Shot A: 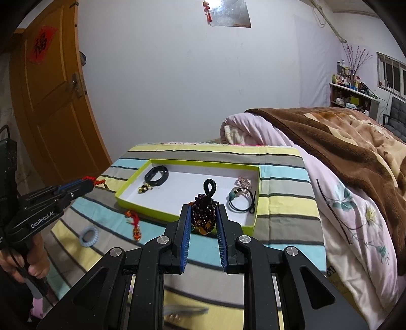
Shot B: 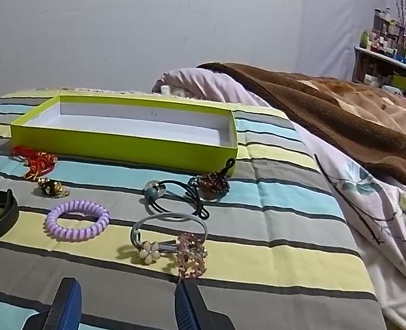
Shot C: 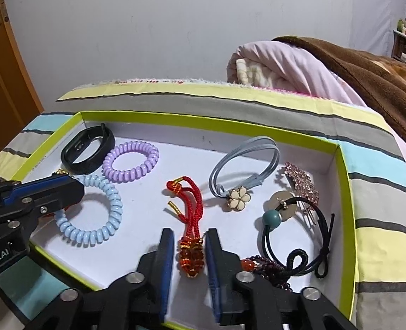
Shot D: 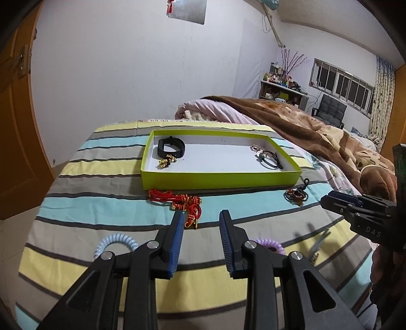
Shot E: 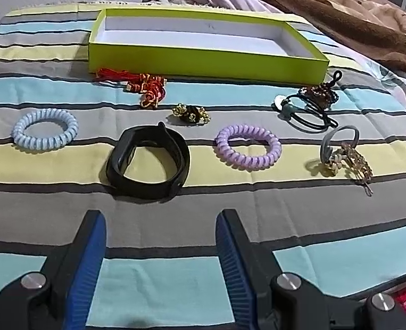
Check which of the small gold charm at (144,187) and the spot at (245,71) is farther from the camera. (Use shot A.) The farther one is the spot at (245,71).
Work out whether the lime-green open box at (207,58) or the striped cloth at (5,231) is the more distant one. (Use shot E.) That would be the lime-green open box.
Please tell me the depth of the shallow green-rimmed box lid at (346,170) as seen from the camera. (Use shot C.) It's roughly 13.1 centimeters from the lens.
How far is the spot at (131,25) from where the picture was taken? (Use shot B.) Somewhere near 139.4 centimeters.
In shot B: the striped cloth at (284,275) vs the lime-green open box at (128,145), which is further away I think the lime-green open box.
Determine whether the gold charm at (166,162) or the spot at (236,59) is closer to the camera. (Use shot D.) That's the gold charm at (166,162).
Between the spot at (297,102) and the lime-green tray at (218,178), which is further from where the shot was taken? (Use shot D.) The farther one is the spot at (297,102).
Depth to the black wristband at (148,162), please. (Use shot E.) The depth is 23.7 centimeters.
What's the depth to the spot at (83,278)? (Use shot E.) That's 8.7 centimeters.
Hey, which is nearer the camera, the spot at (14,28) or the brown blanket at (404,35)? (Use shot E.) I'd say the spot at (14,28).
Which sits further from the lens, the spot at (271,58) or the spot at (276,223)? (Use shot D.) The spot at (271,58), I'd say.
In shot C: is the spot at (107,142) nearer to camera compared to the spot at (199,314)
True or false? false
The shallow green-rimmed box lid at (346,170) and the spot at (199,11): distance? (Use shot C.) I get 115.4 centimeters.
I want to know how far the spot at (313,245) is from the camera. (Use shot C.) 12.7 centimeters.
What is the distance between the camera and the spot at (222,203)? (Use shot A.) Approximately 28.5 centimeters.
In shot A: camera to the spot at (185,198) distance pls Looks like 30.8 centimeters.
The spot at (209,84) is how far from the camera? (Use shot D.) The spot at (209,84) sits about 146.3 centimeters away.
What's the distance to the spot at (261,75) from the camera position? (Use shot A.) Looks like 120.7 centimeters.
